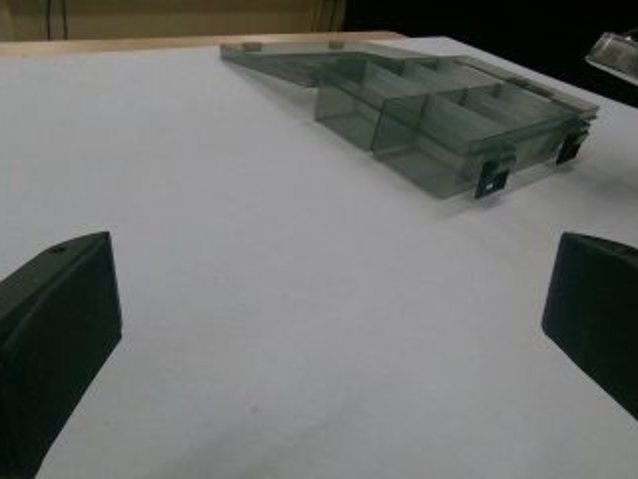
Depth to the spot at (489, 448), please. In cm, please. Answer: Estimated at 15.0 cm.
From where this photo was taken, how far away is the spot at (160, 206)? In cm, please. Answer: The depth is 21.4 cm.
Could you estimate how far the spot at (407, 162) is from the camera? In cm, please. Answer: The spot at (407, 162) sits about 28.6 cm away.
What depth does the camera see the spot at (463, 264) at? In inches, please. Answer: Estimated at 9.1 in.
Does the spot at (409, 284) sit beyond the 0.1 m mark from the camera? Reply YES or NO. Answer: YES.
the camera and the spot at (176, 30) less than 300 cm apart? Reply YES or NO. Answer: YES.
